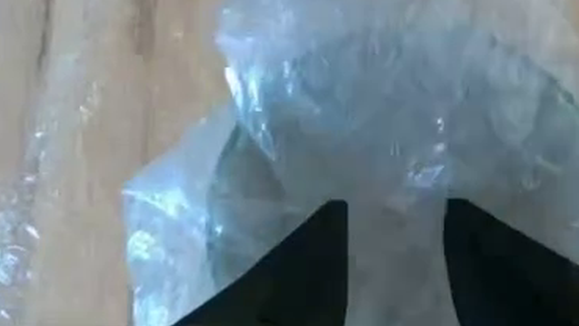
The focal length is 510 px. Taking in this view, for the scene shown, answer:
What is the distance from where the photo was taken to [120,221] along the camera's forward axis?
0.725 feet

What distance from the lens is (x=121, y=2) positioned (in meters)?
0.218

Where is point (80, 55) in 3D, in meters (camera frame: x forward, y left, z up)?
(0.221, 0.085, 0.045)

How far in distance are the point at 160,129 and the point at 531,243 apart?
16.8cm

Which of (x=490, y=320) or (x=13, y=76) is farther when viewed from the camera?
(x=13, y=76)

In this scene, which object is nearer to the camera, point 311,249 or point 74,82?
point 311,249

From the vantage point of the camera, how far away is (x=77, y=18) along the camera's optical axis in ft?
0.724

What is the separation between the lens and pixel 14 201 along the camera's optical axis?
227 mm

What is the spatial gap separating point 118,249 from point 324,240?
0.159 m

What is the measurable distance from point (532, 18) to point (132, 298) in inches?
7.80

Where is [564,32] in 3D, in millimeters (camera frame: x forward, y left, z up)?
(192, -111, 53)

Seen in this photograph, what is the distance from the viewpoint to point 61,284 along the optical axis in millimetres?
225

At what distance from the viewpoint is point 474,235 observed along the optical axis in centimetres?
8.4

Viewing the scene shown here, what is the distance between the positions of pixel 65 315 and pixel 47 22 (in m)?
0.122

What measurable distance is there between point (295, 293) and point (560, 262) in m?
0.040

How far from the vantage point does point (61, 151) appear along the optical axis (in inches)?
8.80

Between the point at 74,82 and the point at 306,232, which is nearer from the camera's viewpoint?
the point at 306,232

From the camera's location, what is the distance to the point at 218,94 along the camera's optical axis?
212 millimetres

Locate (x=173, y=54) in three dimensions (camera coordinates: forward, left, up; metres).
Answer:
(0.215, 0.047, 0.045)

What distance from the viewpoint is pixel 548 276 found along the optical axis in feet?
0.221

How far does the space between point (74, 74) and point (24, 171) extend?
0.045 m
